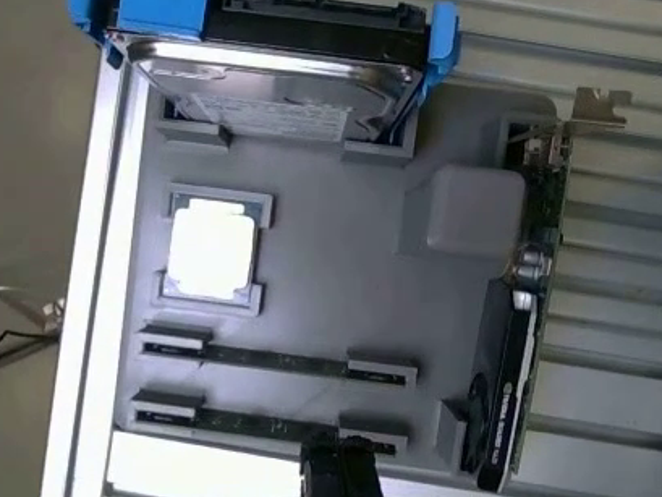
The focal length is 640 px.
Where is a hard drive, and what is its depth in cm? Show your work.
Location: (250, 59)
Endpoints: (89, 34), (437, 82)
Size in pixels = sqrt((437 - 89)^2 + (82 - 34)^2) = 351 px
Physical size: about 11.3 cm
Depth = focal length * physical size / size in pixels = 640 * 11.3 / 351 = 20.6 cm
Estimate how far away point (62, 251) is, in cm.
120.9
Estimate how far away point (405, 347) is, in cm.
34.0
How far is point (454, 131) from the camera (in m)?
0.333
